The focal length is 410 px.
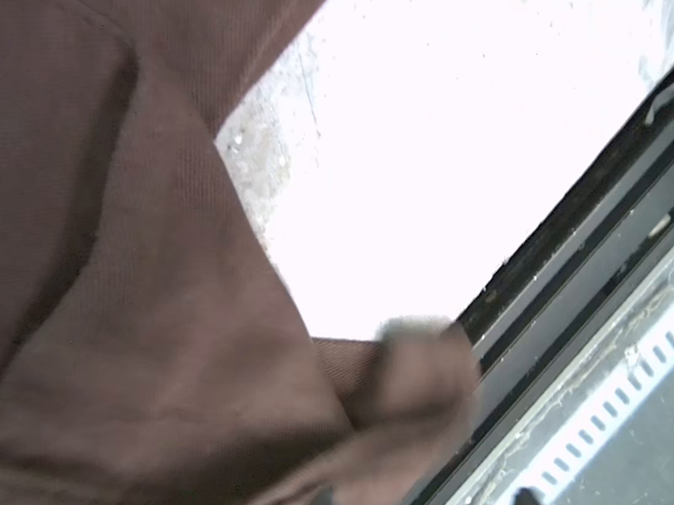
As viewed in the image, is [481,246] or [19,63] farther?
[481,246]

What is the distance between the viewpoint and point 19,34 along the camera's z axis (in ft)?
0.446

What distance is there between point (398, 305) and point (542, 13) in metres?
0.130

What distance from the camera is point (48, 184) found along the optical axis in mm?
150

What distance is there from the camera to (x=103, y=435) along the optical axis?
0.592 feet

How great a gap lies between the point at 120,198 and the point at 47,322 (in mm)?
48

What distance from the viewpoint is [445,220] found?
0.177 meters

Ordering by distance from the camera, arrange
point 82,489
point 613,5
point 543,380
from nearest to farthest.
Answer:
point 613,5, point 82,489, point 543,380

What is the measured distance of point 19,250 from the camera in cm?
15.8

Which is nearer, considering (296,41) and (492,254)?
(296,41)

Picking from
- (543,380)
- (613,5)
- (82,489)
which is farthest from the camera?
(543,380)

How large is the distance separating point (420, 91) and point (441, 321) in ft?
0.317

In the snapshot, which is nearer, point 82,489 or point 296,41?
point 296,41

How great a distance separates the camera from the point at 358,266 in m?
0.178

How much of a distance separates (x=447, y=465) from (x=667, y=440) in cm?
16.8

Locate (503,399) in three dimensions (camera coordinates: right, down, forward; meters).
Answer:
(0.091, 0.075, 0.208)

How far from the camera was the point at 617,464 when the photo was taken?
0.774ft

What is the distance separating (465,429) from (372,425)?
5.4 cm

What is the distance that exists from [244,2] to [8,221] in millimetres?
98

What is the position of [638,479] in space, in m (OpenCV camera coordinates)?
(0.209, 0.149, 0.244)

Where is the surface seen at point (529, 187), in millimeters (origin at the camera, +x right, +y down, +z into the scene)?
(90, -28, 178)

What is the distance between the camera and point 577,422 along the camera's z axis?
0.220 metres

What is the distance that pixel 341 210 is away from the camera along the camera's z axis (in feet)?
0.558
